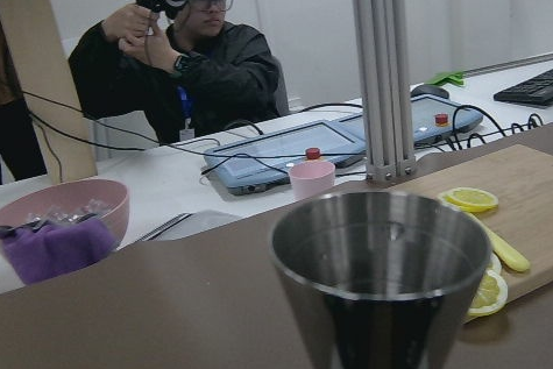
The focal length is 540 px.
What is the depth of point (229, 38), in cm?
159.1
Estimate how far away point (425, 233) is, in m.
0.12
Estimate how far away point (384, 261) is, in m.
0.13
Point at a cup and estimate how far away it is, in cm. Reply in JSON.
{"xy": [381, 269], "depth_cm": 13.0}
